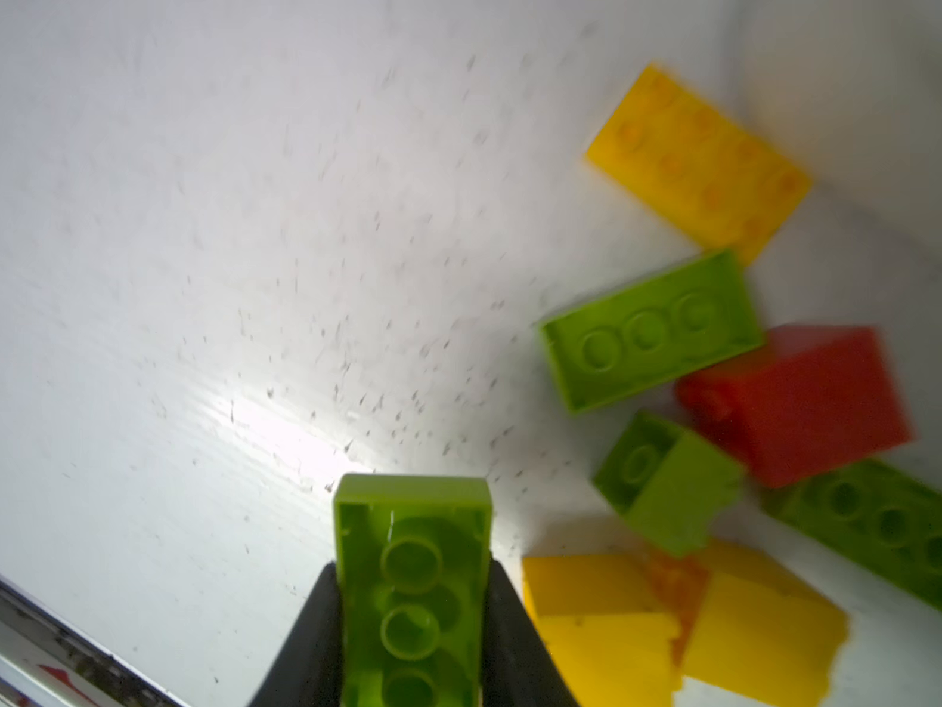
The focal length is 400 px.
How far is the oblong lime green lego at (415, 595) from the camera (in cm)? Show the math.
Physical size ≈ 2.8 cm
Edges: (341, 595), (485, 595)
Apparent size = 485 - 341 = 144 px
Depth = focal length · physical size / apparent size = 400 · 2.8 / 144 = 7.8 cm
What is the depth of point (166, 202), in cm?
16.1
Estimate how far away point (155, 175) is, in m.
0.16
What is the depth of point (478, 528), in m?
0.08
